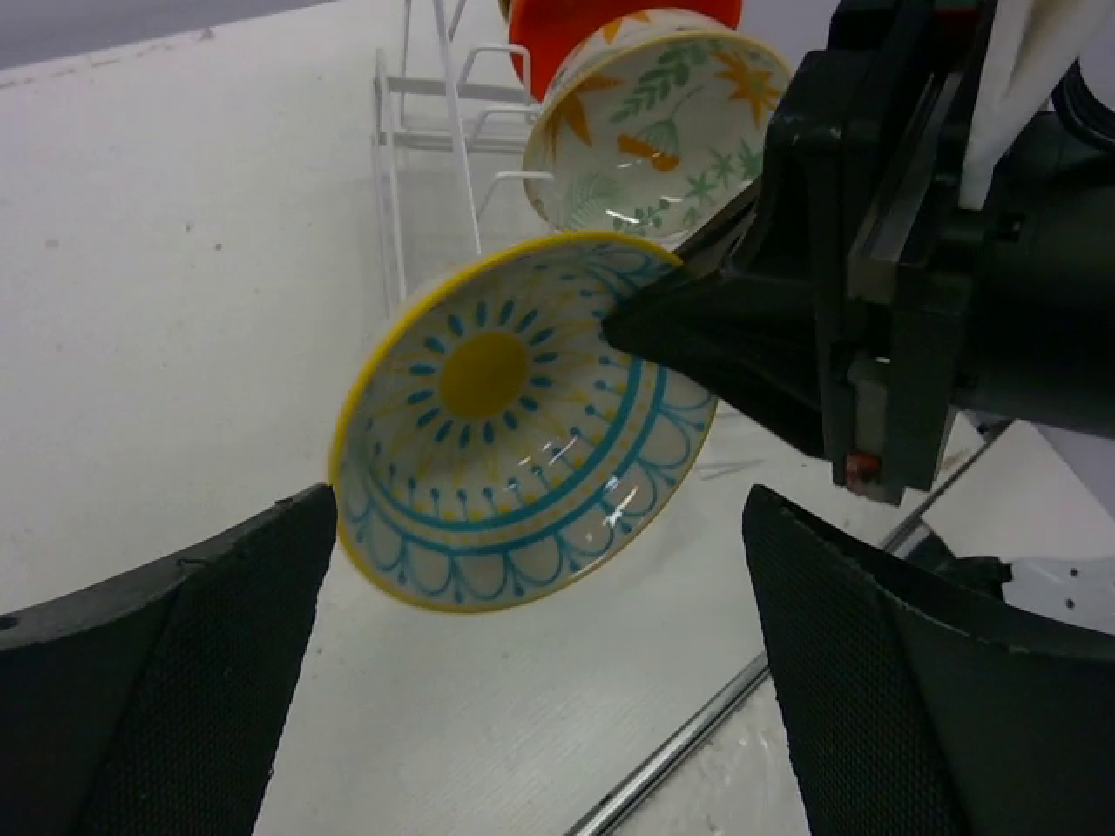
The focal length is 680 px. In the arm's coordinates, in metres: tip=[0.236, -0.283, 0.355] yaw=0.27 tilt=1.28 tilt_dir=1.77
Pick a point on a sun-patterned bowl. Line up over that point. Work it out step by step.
Sun-patterned bowl: at (509, 448)
Spot straight below the gripper: (481, 593)
Gap right in the image ≈ 0.008 m
Gap up in the image ≈ 0.050 m
Image right, in the arm's axes = (cos(yaw), sin(yaw)) = (cos(0.27), sin(0.27)) = (0.964, 0.267)
Image up, in the arm's axes = (-sin(yaw), cos(yaw)) = (-0.267, 0.964)
Move = gap right × image right + gap up × image up = 0.008 × (0.964, 0.267) + 0.050 × (-0.267, 0.964) = (-0.006, 0.050) m
Goal = tip + move = (0.236, -0.283) + (-0.006, 0.050) = (0.230, -0.233) m
Distance to move = √((-0.006)² + 0.050²) = 0.050 m
Lined up already (within 0.02 m)? 0.050 ≥ 0.02, so no
